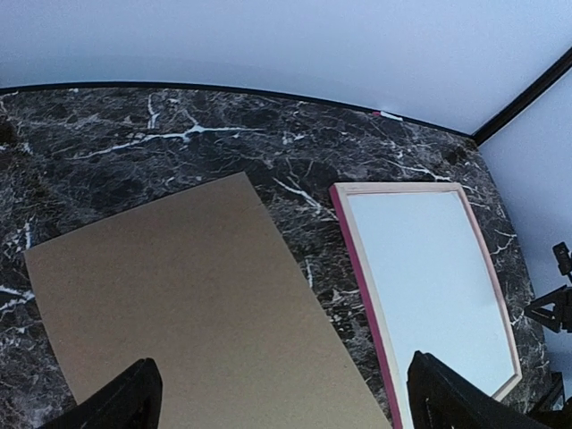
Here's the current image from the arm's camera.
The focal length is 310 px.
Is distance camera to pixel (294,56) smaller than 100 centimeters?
Yes.
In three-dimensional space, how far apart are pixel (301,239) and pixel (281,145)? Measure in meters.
0.153 meters.
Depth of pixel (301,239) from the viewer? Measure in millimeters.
403 millimeters.
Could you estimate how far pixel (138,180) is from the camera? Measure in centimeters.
35.9 centimeters.
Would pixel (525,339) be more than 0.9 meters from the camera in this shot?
No.
